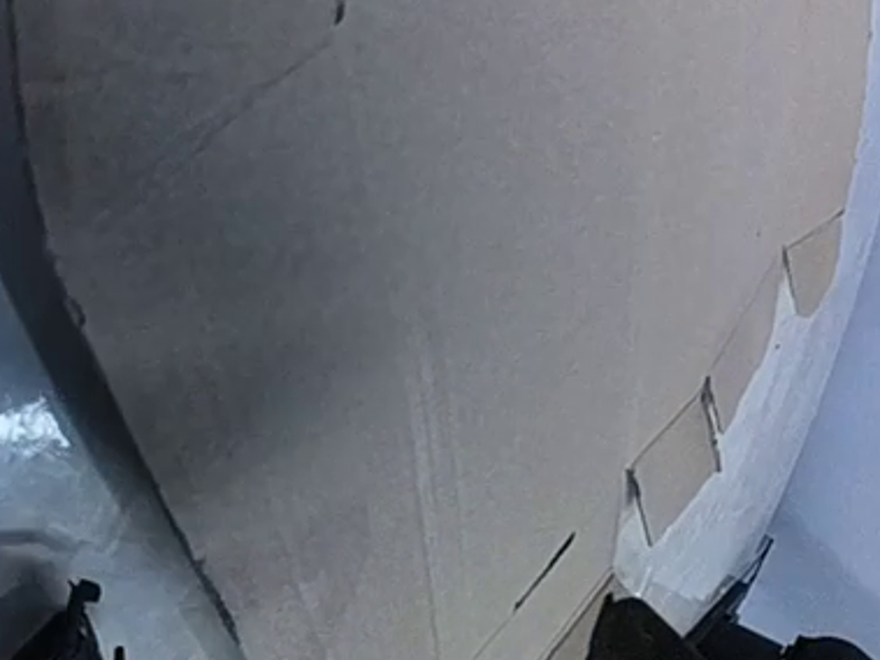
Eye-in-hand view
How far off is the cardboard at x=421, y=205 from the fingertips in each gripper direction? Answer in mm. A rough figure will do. 11 to the right, 38 up, 50 forward
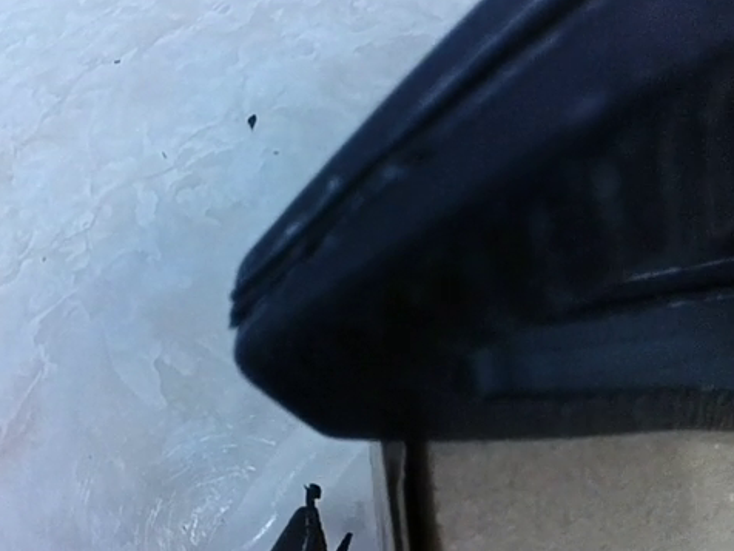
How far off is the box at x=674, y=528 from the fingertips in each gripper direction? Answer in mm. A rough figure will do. 76 to the right, 31 down, 12 forward
